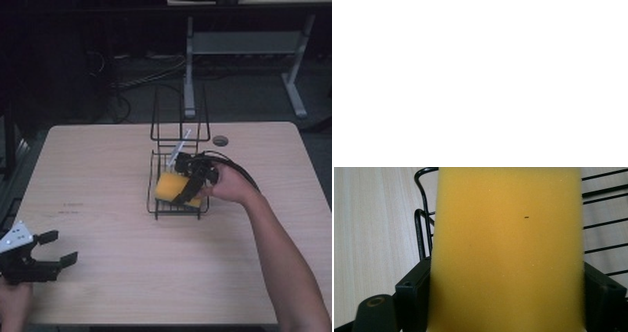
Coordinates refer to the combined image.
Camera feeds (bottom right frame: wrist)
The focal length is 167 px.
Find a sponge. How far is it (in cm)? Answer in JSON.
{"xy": [505, 252], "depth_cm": 7.0}
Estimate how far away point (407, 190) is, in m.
0.171
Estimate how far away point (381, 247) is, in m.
0.164
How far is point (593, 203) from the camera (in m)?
0.154
